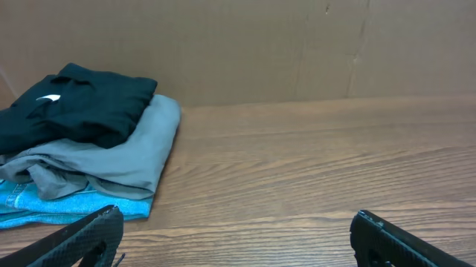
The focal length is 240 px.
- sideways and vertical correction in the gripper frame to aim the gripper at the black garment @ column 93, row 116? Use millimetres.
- Move the gripper 197 mm left and 49 mm down.
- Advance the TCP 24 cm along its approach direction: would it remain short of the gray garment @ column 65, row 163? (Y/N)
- N
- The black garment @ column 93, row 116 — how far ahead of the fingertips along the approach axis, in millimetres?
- Roughly 231 mm.
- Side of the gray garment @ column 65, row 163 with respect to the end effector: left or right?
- Left, as far as I can tell.
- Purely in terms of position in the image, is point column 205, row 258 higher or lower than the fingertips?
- Point column 205, row 258 is lower in the image.
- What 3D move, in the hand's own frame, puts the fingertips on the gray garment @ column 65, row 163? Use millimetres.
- In the end effector's own frame, reaching the gray garment @ column 65, row 163 takes a move of 212 mm left, 89 mm down and 175 mm forward.
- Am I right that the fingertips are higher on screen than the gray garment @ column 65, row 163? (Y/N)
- N.
